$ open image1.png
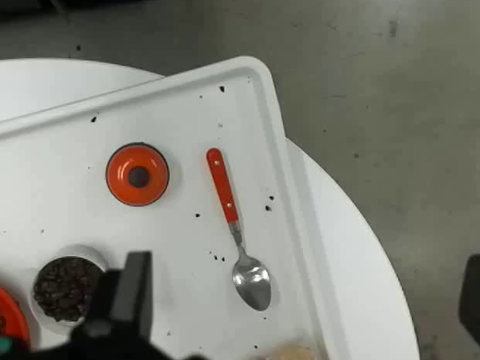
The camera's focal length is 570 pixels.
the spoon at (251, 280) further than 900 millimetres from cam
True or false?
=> false
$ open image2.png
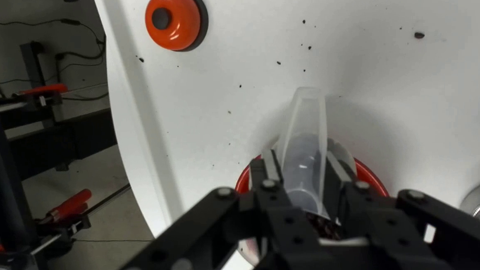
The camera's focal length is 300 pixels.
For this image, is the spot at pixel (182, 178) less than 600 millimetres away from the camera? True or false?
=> true
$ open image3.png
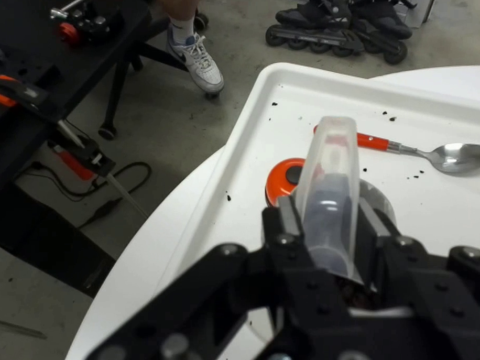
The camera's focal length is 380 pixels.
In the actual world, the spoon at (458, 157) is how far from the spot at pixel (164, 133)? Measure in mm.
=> approximately 1244 millimetres
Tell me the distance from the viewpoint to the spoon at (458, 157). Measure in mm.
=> approximately 414 millimetres
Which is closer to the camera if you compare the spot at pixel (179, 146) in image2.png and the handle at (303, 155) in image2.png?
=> the handle at (303, 155) in image2.png
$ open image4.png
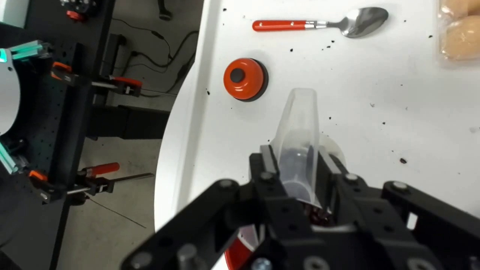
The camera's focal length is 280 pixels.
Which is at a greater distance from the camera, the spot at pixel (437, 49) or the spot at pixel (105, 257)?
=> the spot at pixel (105, 257)
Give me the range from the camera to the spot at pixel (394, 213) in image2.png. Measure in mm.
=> approximately 103 millimetres
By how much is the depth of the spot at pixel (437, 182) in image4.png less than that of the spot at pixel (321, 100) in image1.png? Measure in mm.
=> 1220 millimetres
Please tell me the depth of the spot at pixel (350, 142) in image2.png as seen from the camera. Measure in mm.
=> approximately 332 millimetres
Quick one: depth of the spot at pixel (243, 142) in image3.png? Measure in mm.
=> approximately 460 millimetres
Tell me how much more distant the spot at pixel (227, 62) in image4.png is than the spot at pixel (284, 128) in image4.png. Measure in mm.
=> approximately 287 millimetres
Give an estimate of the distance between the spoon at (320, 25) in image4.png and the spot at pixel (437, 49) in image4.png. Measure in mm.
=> approximately 153 millimetres
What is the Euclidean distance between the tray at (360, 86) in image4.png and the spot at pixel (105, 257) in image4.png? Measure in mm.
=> approximately 1875 millimetres
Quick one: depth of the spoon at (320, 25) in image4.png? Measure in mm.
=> approximately 403 millimetres
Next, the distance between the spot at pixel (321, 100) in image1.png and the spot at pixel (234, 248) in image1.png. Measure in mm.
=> approximately 974 millimetres
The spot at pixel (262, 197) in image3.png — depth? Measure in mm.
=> approximately 437 millimetres
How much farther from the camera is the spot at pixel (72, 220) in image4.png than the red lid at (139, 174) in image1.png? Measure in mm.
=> 1256 millimetres
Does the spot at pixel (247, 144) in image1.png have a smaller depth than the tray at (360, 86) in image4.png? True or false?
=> false
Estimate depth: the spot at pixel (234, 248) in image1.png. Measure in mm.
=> approximately 663 millimetres
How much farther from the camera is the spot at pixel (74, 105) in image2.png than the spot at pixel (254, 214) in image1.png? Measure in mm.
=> 808 millimetres
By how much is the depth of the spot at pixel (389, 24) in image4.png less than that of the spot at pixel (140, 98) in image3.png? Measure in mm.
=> 1270 millimetres
